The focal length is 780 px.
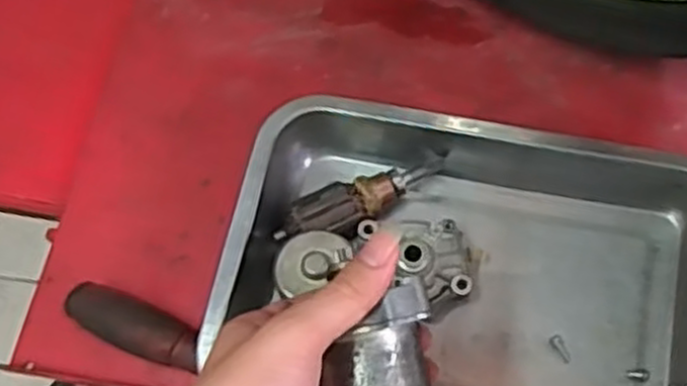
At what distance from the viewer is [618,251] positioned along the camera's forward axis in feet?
1.664

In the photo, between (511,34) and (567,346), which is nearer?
(567,346)

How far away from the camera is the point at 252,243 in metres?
0.504

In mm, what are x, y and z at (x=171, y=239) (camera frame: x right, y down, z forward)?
(-115, 33, 551)

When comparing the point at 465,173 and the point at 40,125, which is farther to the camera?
the point at 40,125

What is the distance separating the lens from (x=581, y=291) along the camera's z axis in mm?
496

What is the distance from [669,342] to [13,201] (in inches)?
18.16

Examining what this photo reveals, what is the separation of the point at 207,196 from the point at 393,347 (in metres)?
0.265

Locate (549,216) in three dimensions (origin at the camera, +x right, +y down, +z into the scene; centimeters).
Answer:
(14.3, 1.6, 52.5)

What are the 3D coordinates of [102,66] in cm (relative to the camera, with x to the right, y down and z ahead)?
(-17.3, -9.1, 61.1)

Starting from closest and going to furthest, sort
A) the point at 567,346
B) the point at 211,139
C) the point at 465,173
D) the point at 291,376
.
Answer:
the point at 291,376 < the point at 567,346 < the point at 465,173 < the point at 211,139

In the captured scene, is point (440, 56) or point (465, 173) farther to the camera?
point (440, 56)

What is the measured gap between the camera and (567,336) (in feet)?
1.585

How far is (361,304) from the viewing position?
32.2 centimetres

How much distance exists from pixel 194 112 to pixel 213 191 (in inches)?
2.54

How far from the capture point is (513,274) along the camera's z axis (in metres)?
0.507

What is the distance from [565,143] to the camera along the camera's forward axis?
1.692 ft

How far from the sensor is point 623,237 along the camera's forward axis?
0.511m

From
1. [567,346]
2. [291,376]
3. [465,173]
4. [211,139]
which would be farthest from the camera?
[211,139]

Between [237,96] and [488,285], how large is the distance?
0.760ft

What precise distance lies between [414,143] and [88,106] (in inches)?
9.30

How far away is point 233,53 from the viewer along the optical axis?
60.5 centimetres

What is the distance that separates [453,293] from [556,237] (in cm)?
8.8
